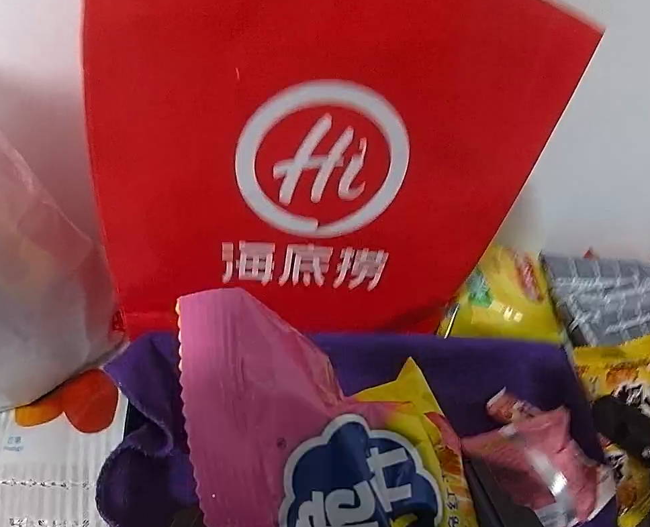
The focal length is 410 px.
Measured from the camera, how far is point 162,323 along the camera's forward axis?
246 millimetres

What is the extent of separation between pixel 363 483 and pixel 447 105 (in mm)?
170

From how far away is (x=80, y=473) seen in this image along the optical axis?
0.646 feet

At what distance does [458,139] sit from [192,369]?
0.170 meters

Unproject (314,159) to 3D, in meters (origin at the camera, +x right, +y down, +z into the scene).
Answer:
(-0.005, -0.051, 0.197)

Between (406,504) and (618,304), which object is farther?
(618,304)

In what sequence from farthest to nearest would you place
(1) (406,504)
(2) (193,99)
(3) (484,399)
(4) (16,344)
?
(3) (484,399)
(4) (16,344)
(2) (193,99)
(1) (406,504)

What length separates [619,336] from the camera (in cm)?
34.3

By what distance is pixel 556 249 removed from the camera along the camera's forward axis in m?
0.446

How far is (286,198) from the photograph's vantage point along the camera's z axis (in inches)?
8.20

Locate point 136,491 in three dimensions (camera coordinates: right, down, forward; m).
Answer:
(-0.098, 0.107, 0.167)

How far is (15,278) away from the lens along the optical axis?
180 millimetres

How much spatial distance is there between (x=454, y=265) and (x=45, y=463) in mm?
291

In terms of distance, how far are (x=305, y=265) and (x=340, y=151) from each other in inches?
2.88

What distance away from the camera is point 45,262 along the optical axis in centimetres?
20.3

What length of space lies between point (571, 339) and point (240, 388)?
1.118 ft

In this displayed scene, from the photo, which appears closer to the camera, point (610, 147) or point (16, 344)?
point (16, 344)

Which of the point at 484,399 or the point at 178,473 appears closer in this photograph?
the point at 178,473

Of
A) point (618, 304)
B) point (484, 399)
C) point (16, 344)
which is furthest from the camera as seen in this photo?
point (618, 304)

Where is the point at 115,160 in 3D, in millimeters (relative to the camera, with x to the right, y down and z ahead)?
(-98, -54, 174)

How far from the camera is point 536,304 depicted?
1.126ft

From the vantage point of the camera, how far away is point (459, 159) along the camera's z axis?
20.3 centimetres

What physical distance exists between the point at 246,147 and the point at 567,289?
0.999ft
